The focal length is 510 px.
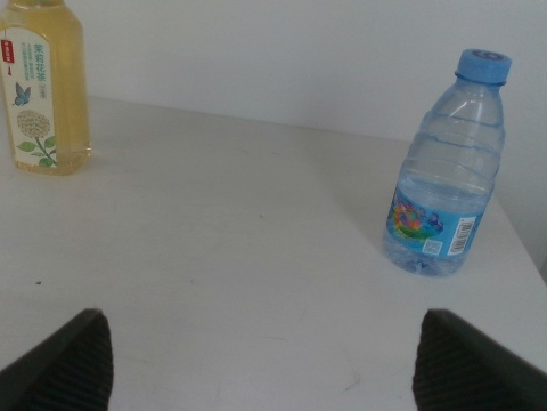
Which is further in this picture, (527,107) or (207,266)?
(527,107)

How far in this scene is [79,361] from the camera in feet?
0.308

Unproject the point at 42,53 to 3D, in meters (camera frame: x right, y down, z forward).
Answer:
(-0.179, -0.118, 0.391)

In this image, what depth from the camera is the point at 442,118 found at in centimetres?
36.2

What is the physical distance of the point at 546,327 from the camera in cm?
38.0

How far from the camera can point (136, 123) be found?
586mm

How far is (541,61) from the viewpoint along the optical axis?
0.573m

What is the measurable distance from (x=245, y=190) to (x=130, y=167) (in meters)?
0.116

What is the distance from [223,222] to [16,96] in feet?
0.650

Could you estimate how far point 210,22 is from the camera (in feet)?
1.905

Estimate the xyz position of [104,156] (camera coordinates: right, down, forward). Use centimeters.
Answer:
(-17.0, -4.9, 51.0)

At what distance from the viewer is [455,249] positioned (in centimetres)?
39.0

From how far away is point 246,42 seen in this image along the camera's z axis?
1.935 feet

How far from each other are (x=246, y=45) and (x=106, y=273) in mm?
337

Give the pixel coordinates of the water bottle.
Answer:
(445, 171)

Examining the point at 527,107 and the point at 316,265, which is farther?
the point at 527,107

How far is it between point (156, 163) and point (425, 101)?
1.047 ft

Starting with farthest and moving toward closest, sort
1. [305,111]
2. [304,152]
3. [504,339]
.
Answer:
[305,111] → [304,152] → [504,339]
